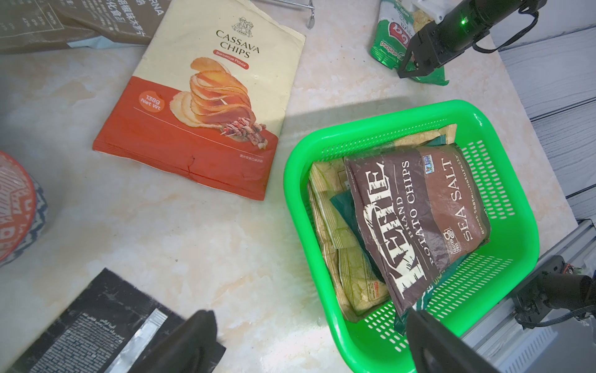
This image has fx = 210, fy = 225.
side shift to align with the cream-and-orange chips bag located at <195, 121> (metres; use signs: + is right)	-0.141
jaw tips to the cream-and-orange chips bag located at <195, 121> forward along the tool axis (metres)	0.220
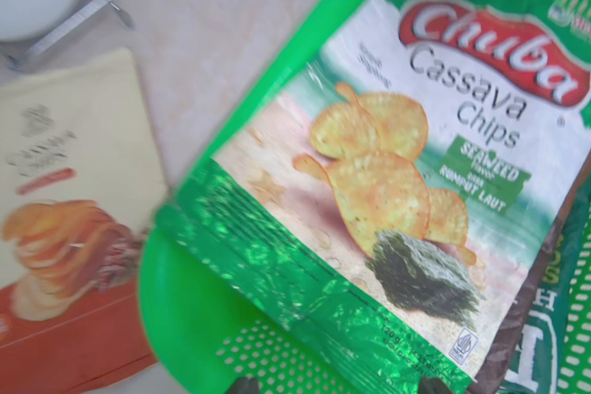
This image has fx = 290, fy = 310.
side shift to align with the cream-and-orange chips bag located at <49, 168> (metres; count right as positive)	-0.247
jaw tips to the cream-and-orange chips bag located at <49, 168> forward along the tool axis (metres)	0.184
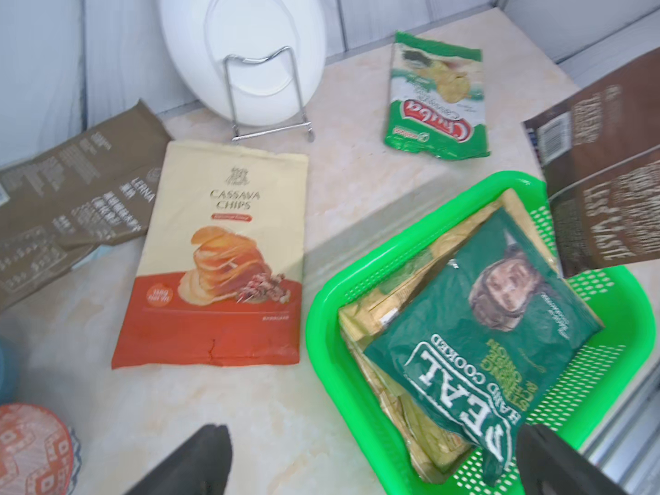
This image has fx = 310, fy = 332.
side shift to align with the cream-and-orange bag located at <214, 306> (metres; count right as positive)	-0.175
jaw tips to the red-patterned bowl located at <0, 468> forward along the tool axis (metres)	0.092
